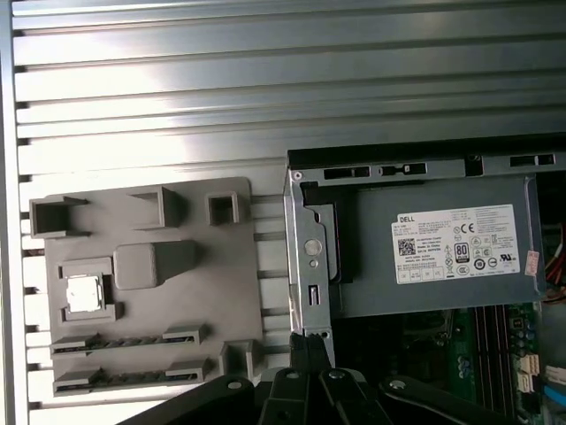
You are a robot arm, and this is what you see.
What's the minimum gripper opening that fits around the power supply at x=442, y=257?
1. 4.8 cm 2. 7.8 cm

2. 7.8 cm

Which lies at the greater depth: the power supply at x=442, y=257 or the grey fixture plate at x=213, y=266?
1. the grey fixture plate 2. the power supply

1. the grey fixture plate

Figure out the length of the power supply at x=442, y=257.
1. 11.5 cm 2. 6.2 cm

1. 11.5 cm

